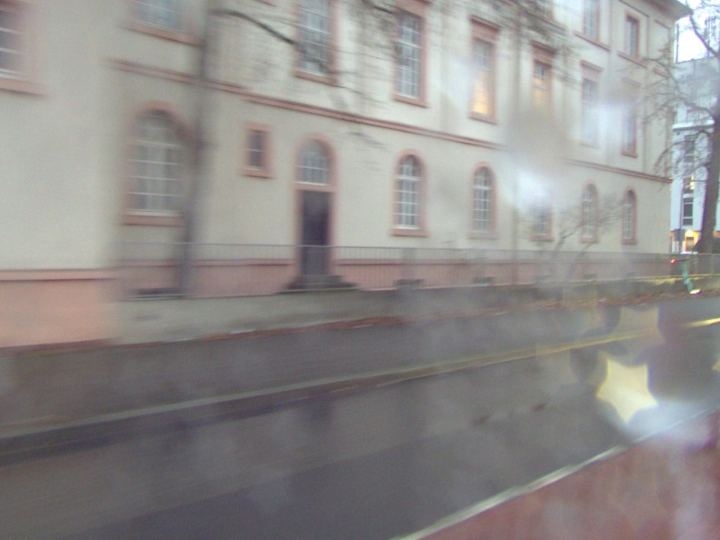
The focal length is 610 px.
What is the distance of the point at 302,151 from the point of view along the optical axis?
1550 centimetres

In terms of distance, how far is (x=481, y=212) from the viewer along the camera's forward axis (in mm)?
20508

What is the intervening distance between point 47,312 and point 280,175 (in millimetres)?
8065

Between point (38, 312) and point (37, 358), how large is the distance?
0.61 meters

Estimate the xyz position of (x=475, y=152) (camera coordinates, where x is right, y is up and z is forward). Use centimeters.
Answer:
(373, 368, 1995)

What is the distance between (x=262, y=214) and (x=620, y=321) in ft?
27.0

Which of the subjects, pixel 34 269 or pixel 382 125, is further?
pixel 382 125

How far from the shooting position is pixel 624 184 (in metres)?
26.8

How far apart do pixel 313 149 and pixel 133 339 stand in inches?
336

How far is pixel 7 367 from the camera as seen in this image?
6939 mm

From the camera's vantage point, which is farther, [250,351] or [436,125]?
[436,125]

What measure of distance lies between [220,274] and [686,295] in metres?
14.7

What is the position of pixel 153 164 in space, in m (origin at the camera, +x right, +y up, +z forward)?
(-4.29, 2.12, 12.55)

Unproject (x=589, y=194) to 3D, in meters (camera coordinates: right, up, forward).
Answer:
(9.31, 2.94, 25.19)

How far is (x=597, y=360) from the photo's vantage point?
8.95 m

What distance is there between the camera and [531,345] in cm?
965

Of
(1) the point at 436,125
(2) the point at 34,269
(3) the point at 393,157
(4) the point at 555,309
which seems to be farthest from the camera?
(1) the point at 436,125

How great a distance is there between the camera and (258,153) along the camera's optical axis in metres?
15.1

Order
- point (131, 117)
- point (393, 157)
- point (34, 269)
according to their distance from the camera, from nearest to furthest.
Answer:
point (34, 269) < point (131, 117) < point (393, 157)

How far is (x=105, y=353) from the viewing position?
777 cm

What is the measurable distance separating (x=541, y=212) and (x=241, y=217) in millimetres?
12843

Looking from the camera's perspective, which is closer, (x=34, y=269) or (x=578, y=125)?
(x=34, y=269)

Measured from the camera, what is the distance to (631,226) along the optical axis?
91.5 ft
